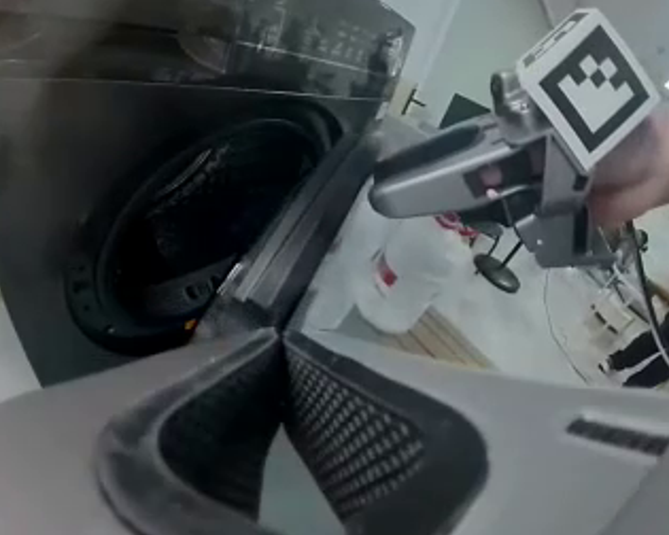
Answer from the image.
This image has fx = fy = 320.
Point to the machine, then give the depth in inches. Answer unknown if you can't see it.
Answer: (156,68), 8 inches
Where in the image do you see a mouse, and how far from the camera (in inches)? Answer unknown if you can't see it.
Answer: unknown
